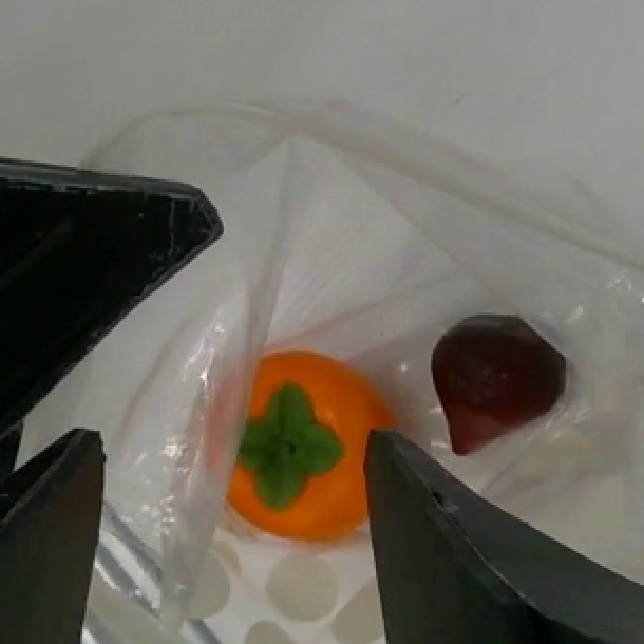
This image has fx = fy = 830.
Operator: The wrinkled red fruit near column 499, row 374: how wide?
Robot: In reality, the wrinkled red fruit near column 499, row 374 is 5 centimetres wide.
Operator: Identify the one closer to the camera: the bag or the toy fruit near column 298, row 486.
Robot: Of the bag and the toy fruit near column 298, row 486, the lower depth value goes to the toy fruit.
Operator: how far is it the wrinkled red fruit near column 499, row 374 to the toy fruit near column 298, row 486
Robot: Taking depth into account, the wrinkled red fruit near column 499, row 374 and the toy fruit near column 298, row 486 are 9 centimetres apart.
